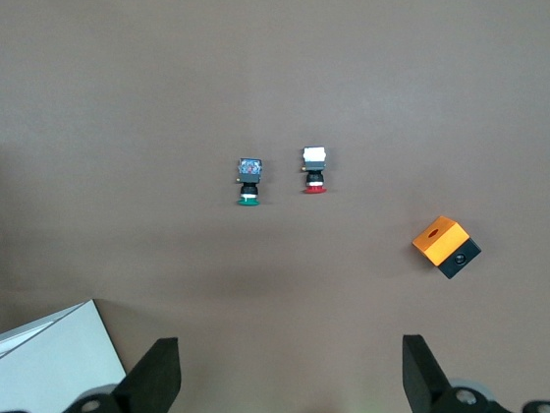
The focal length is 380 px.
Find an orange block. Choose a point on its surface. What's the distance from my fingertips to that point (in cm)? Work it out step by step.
Where the fingertips would meet: pixel (291, 342), depth: about 16.4 cm
Orange block: pixel (437, 242), depth: about 61.2 cm
Forward = object depth - fingertip depth = 61.2 - 16.4 = 44.8 cm
Right of the fingertips: about 20.6 cm
Down from the fingertips: about 0.2 cm
Straight-line distance = sqrt(forward^2 + right^2 + down^2) = sqrt(44.8^2 + 20.6^2 + 0.2^2) = 49.3 cm
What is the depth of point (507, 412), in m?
0.11
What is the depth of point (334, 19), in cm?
63.7
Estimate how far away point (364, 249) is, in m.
0.69
